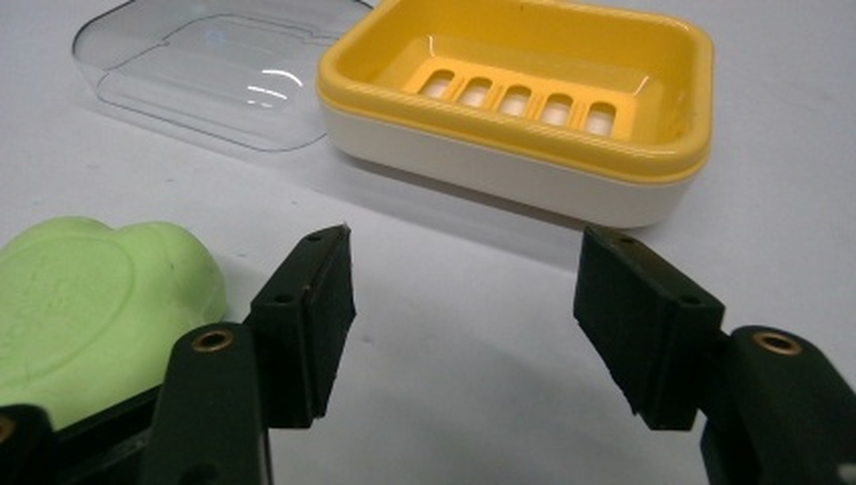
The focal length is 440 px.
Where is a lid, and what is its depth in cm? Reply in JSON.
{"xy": [202, 63], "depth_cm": 22.5}
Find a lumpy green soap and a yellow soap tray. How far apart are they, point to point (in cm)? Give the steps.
Lumpy green soap: pixel (108, 289), depth ≈ 9.6 cm
Yellow soap tray: pixel (533, 100), depth ≈ 18.3 cm
Gap in the image plane ≈ 13.5 cm
Depth gap = 18.3 - 9.6 = 8.7 cm
Total distance = √(gap in the image plane² + depth gap²) = √(13.5² + 8.7²) = 16.1 cm
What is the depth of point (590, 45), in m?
0.18
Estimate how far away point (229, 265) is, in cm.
14.3
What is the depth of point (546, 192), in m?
0.14
